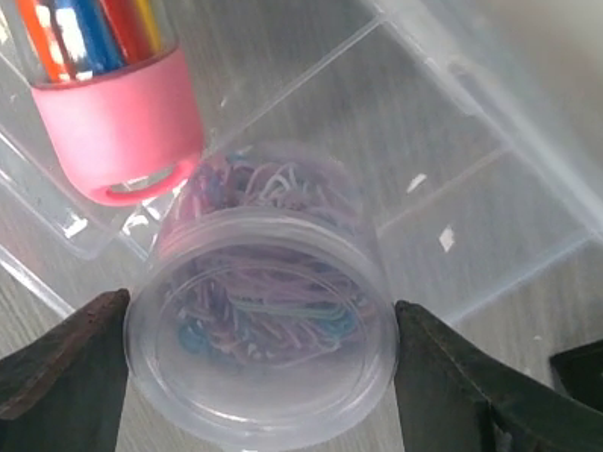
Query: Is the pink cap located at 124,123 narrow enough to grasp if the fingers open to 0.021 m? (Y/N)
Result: N
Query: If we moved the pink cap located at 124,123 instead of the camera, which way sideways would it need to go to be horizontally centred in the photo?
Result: right
